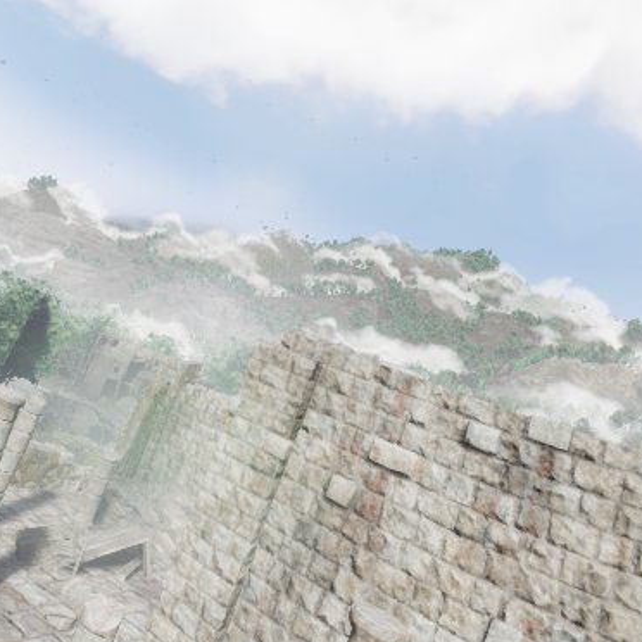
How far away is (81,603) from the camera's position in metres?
11.7

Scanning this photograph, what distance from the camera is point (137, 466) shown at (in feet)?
72.7

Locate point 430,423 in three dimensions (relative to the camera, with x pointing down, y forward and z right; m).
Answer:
(1.60, 9.67, 1.68)

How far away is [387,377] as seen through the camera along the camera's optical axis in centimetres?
1005

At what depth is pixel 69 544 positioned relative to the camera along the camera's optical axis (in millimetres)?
14437

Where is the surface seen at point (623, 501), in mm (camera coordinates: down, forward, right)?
(2358, 8623, 3990)

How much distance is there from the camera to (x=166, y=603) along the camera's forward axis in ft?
33.3

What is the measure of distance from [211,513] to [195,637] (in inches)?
74.4

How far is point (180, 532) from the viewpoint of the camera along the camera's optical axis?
61.9 ft

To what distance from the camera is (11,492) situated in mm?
16620

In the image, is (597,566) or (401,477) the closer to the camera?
(597,566)

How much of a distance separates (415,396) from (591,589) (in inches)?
129

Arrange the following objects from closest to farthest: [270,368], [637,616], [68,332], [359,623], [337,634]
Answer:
[359,623]
[637,616]
[337,634]
[270,368]
[68,332]

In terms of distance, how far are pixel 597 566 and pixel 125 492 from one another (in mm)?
15425

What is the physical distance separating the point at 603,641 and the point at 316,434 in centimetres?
459

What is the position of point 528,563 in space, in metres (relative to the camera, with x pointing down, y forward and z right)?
(3.30, 8.79, 2.79)

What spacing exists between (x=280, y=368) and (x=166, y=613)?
183 inches

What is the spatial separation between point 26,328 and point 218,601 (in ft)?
89.0

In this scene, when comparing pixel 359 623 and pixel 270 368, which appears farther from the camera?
pixel 270 368

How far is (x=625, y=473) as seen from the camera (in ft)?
28.5

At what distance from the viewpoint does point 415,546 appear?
9.29 m

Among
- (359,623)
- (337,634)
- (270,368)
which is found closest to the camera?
(359,623)
